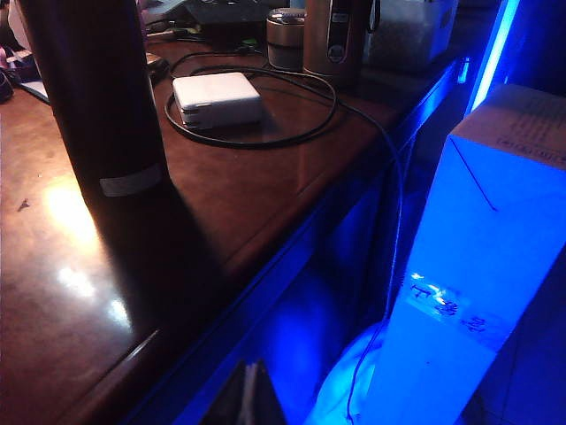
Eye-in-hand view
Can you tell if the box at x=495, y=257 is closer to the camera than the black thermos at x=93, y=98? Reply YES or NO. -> NO.
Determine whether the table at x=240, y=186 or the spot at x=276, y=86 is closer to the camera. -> table at x=240, y=186
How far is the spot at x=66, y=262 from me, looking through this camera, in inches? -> 10.1
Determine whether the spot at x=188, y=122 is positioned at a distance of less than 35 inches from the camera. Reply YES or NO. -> YES.
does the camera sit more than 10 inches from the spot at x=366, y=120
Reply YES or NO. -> YES.
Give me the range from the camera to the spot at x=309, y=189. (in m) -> 0.325
